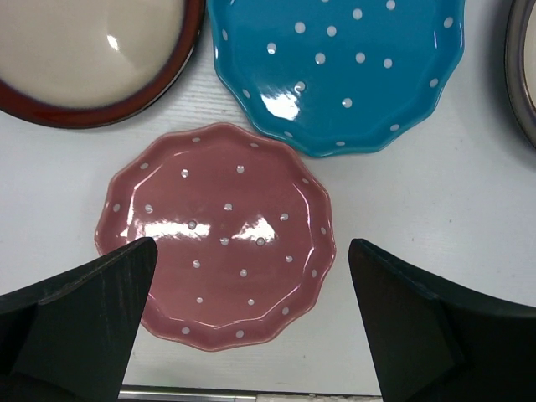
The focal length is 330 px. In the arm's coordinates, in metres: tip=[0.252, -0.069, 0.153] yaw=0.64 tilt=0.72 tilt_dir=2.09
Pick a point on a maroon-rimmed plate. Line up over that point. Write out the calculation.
Maroon-rimmed plate: at (84, 59)
Spot straight below the gripper: (242, 199)
Error right in the image ~ -0.122 m
Error up in the image ~ 0.111 m
Image right, in the arm's axes = (cos(yaw), sin(yaw)) = (cos(0.64), sin(0.64)) = (0.802, 0.597)
Image up, in the arm's axes = (-sin(yaw), cos(yaw)) = (-0.597, 0.802)
Move = error right * image right + error up * image up = -0.122 * (0.802, 0.597) + 0.111 * (-0.597, 0.802) = (-0.164, 0.016) m
New position = tip + move = (0.252, -0.069) + (-0.164, 0.016) = (0.088, -0.053) m
Length of the move = sqrt((-0.164)**2 + 0.016**2) = 0.165 m
Lined up to begin with (within 0.02 m)? 0.165 >= 0.02, so no
